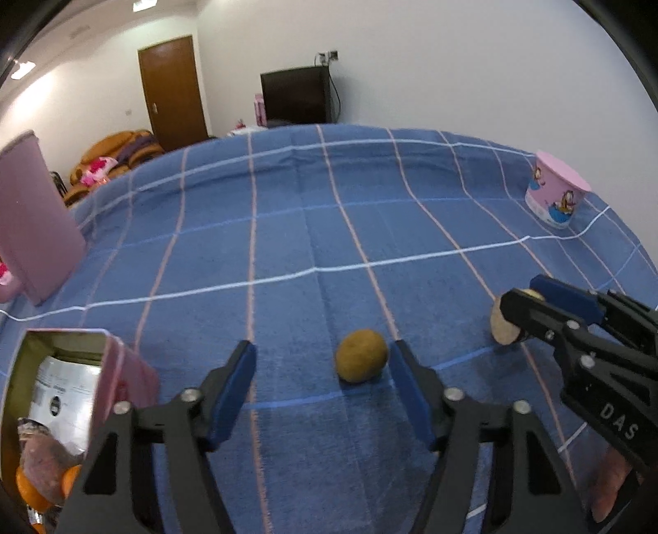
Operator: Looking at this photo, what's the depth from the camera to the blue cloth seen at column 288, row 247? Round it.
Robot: 21 cm
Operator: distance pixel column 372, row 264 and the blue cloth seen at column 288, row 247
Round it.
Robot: 7 cm
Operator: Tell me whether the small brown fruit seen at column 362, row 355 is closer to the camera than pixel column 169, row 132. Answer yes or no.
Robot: Yes
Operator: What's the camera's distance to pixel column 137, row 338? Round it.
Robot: 15 cm
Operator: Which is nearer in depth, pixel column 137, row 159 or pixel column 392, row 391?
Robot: Pixel column 392, row 391
